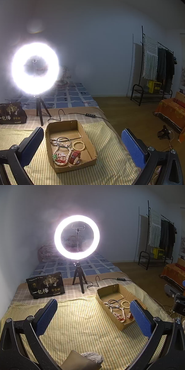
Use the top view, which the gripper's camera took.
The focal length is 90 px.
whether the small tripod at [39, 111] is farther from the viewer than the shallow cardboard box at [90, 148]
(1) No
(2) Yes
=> 2
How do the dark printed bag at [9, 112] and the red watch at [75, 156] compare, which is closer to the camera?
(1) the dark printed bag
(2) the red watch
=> 2
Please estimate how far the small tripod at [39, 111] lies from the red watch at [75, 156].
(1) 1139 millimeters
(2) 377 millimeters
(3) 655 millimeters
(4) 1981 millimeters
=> 2
